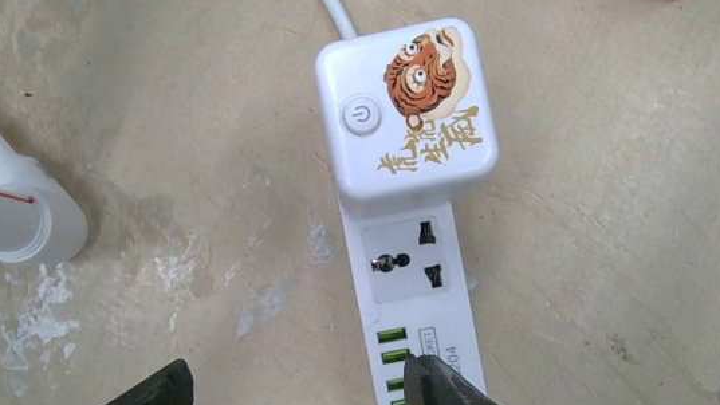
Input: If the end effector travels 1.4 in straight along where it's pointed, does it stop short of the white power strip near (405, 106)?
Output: Yes.
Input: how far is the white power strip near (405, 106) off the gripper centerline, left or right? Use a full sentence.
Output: Compared with the fingertips, the white power strip near (405, 106) sits off to the side by 1.2 in right.
